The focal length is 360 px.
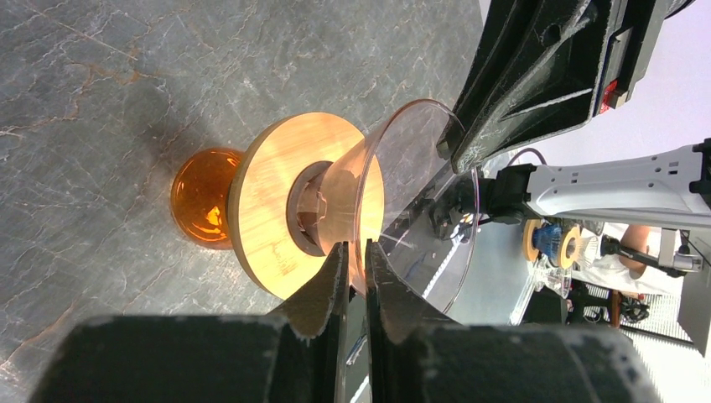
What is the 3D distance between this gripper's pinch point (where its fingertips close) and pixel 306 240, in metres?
0.08

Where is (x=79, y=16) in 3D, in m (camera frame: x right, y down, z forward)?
(-0.188, -0.124, 0.239)

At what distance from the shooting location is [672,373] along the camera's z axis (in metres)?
3.54

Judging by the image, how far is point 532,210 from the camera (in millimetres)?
536

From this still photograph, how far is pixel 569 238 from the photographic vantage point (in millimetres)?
979

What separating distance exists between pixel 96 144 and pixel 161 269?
105mm

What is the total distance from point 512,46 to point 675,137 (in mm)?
704

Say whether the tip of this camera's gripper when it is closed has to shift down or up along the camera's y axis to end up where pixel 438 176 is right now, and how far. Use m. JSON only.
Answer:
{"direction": "up", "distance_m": 0.034}

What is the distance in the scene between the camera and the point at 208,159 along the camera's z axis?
0.31 metres

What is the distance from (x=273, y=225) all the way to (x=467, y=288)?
611mm

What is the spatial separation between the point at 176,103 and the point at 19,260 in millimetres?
149

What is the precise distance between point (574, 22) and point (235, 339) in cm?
18.3

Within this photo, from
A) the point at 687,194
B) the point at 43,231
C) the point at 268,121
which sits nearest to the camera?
the point at 43,231

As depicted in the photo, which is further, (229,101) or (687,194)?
(687,194)

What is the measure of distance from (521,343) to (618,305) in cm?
364.4

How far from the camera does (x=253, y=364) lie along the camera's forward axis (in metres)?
0.03

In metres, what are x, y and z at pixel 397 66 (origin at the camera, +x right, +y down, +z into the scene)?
(0.051, -0.189, 0.505)

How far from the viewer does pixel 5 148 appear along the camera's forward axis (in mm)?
219

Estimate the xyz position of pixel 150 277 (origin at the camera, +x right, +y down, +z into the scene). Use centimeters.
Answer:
(-16.8, 6.0, 28.6)

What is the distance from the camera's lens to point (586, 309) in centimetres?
372.8

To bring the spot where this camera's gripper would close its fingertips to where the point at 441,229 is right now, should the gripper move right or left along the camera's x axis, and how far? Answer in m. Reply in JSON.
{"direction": "right", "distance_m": 0.049}

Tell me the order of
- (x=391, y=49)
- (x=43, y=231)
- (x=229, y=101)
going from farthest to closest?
(x=391, y=49) → (x=229, y=101) → (x=43, y=231)

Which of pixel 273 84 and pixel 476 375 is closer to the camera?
pixel 476 375

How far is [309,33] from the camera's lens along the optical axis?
1.263ft

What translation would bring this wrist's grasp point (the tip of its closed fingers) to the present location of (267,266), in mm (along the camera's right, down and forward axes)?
(-50, 17, 51)

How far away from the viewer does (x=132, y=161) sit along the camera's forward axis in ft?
0.89

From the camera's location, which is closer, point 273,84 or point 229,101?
point 229,101
